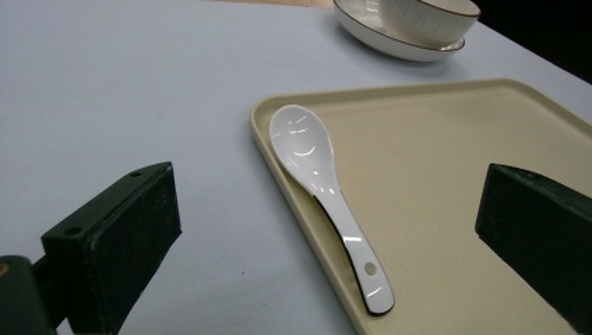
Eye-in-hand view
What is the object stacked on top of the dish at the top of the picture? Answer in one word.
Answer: Bowl
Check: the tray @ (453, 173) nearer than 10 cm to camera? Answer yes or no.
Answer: No.
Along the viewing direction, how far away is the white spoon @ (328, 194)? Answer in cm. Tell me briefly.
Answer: About 18.5 cm from the camera.
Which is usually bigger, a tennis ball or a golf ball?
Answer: A tennis ball is bigger than a golf ball.
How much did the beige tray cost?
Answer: I can't tell what the tray cost from a photo.
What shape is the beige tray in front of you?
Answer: The tray is rectangular with rounded corners.
